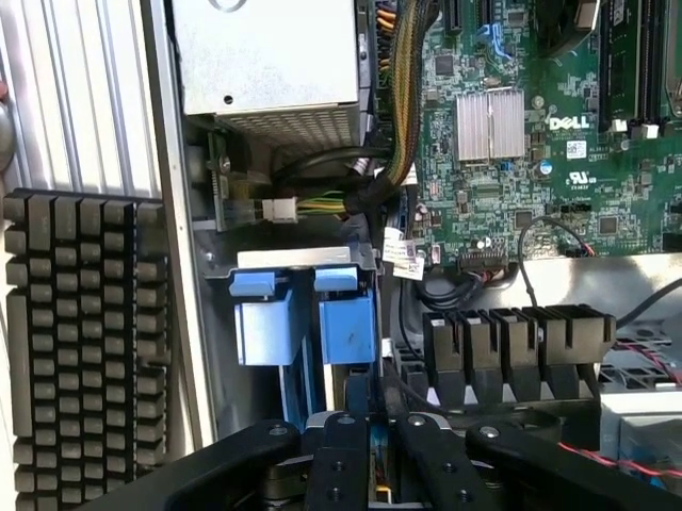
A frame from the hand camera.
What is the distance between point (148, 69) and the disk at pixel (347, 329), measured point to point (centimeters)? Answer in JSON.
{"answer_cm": 11.9}

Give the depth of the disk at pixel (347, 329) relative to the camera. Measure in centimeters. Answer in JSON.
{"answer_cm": 16.9}

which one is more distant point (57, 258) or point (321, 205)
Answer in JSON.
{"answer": "point (57, 258)"}

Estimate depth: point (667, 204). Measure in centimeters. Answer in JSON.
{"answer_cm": 28.8}

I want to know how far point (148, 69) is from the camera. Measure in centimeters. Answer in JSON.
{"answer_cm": 14.4}

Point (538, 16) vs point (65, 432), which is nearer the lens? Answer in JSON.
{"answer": "point (538, 16)"}

